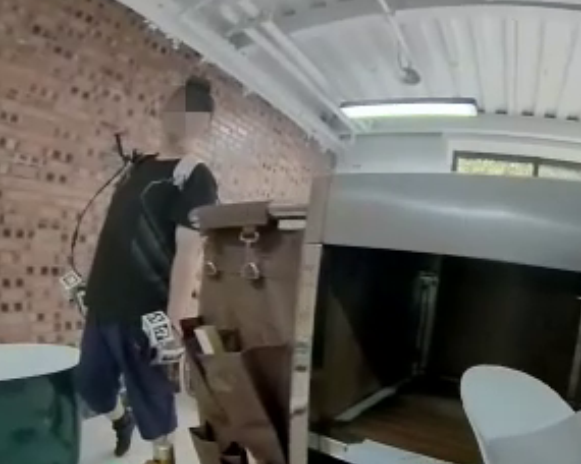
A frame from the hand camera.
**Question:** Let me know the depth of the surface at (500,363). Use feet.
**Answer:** 1.7 ft.

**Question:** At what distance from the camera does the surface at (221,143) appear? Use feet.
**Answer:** 8.9 ft.

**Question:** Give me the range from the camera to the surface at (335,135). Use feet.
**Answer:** 12.4 ft.

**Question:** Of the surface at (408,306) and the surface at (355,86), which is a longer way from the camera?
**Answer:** The surface at (355,86).

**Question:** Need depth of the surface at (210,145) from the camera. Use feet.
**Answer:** 8.6 ft.

